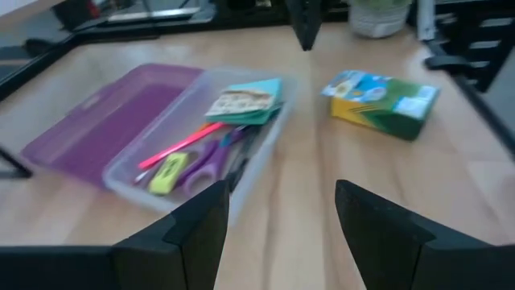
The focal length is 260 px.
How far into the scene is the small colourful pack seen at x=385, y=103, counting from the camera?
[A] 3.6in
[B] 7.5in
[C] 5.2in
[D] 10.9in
[D]
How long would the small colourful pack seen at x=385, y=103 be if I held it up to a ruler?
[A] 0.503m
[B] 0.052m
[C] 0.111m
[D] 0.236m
[C]
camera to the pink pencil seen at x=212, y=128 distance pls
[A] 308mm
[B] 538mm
[A]
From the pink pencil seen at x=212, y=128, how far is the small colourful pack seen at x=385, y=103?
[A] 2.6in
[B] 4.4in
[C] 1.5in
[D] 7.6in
[D]
